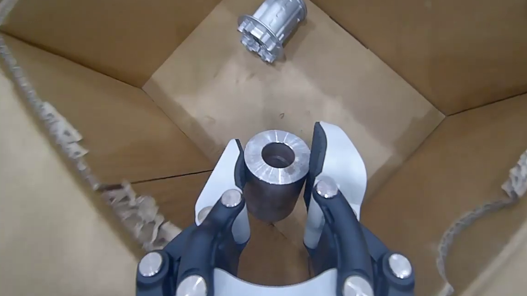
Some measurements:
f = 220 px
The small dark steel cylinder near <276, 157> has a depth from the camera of 12cm.
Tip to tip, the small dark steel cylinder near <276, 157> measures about 5cm.
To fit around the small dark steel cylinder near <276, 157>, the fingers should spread 3cm.
